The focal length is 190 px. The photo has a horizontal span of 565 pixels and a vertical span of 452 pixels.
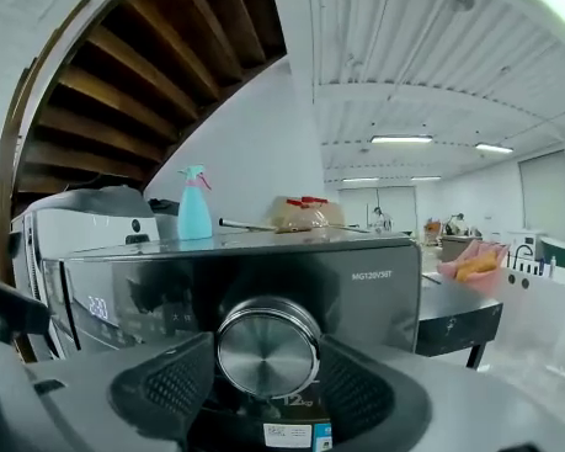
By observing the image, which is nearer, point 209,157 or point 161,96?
point 161,96

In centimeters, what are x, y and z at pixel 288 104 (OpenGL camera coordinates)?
(7.2, 119.3, -164.4)

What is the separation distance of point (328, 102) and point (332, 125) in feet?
3.11

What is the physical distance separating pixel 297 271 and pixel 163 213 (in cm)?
126.4

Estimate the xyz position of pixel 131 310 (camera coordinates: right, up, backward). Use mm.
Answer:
(-123, -67, -112)

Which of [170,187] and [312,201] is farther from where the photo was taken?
[170,187]

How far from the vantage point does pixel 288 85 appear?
1.62 meters

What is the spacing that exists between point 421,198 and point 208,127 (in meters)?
5.89

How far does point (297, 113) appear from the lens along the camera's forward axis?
65.86 inches

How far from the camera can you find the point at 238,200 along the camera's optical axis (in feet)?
5.44

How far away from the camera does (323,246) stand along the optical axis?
99 millimetres

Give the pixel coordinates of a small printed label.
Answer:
[289,434]

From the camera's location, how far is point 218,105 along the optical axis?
1.55 metres

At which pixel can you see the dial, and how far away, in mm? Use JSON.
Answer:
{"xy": [267, 350], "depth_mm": 81}

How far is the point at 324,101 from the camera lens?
223.7 centimetres

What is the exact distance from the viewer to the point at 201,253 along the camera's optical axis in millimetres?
102

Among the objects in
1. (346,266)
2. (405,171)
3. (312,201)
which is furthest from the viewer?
(405,171)

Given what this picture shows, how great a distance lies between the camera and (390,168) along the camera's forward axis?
487.6cm

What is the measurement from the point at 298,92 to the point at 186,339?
216.2 centimetres
